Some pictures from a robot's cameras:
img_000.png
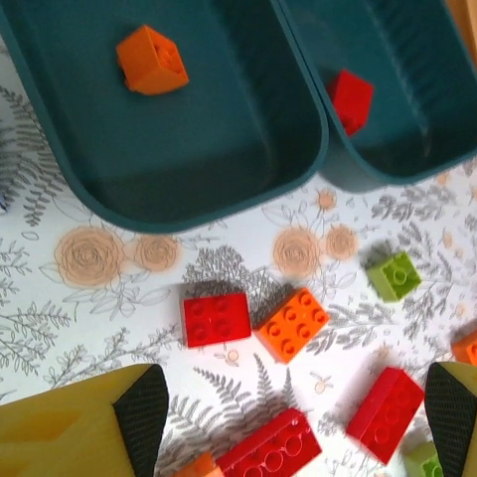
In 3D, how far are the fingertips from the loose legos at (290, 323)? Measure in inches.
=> About 7.2 inches from the loose legos at (290, 323).
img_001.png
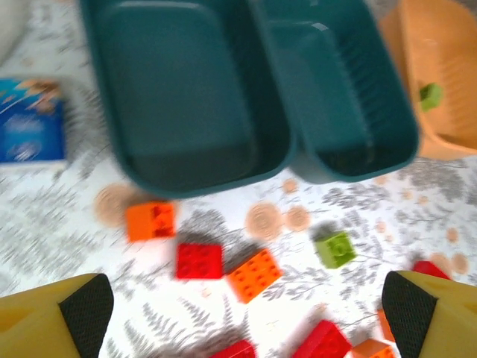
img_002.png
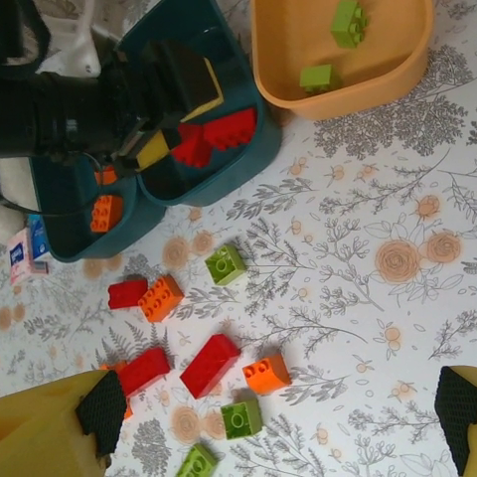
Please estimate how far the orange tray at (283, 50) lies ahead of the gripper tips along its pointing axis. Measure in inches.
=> Looks like 15.4 inches.
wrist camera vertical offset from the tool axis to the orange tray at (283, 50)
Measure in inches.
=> Approximately 3.1 inches up.
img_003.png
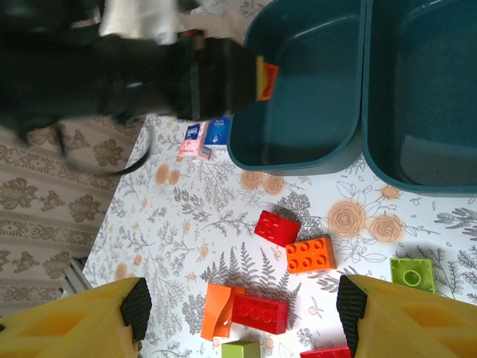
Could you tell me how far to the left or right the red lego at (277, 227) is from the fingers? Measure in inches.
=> From here, 1.7 inches right.
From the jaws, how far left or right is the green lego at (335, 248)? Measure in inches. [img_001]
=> I'd say 3.9 inches right.
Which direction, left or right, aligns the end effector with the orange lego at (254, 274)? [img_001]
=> It's right for the orange lego at (254, 274).
